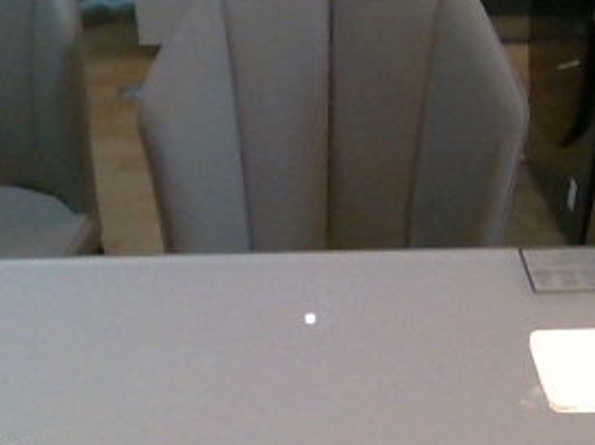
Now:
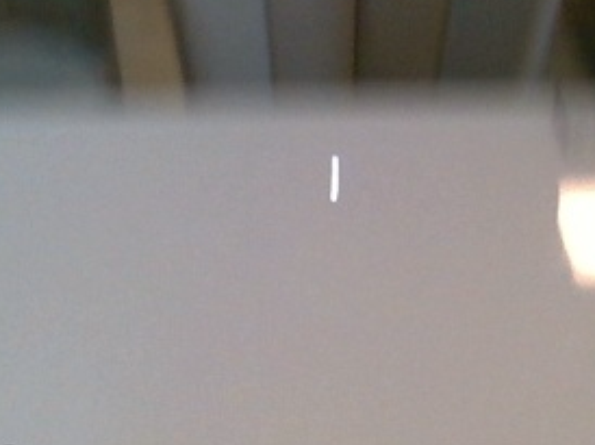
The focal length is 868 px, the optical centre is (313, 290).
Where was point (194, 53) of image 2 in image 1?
[173, 201]
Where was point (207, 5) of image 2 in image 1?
[186, 157]
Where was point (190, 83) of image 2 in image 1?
[169, 230]
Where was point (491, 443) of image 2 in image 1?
out of view
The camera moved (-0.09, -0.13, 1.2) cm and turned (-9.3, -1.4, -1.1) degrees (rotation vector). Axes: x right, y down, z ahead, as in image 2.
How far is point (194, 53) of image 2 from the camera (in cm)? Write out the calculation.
Same point in image 1: (173, 201)
Lens distortion: small
With the camera's turn undone = (173, 201) rotated by (9.3, 1.4, 1.1) degrees = (194, 53)
Parallax in x = 194 − 194 = 0 px, too small to triangulate
Estimated depth ≈ 104.0 cm
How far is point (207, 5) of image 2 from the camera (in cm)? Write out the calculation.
Same point in image 1: (186, 157)
Lens distortion: small
With the camera's turn undone = (186, 157) rotated by (9.3, 1.4, 1.1) degrees = (207, 6)
Parallax in y = 6 − 5 = 1 px, too small to triangulate
Estimated depth ≈ 102.2 cm
